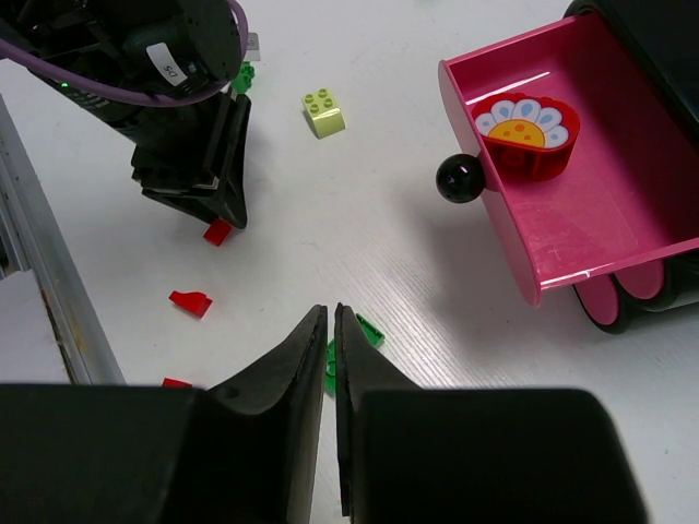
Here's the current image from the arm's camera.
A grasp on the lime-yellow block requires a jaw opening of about 4 cm.
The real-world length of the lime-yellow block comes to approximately 5 cm.
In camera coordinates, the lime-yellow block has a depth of 45 cm.
